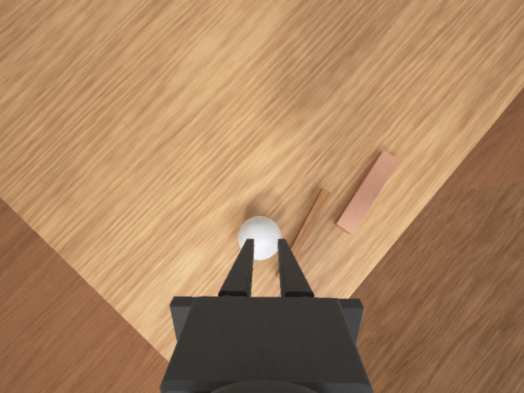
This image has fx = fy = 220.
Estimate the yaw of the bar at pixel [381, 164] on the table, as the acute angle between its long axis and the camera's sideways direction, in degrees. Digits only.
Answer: 56
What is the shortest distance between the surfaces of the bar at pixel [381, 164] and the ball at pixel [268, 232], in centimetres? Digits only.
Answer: 8.1
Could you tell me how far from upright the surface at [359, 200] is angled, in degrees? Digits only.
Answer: 90
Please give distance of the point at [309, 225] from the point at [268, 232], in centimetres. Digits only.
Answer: 7.1
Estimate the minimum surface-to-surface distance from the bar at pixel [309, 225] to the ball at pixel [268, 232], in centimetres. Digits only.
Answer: 2.0
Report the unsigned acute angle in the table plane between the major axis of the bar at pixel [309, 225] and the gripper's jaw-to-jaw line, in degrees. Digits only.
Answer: 62
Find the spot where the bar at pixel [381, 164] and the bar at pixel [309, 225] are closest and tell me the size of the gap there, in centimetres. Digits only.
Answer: 2.6
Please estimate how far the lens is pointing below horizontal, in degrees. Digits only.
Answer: 85
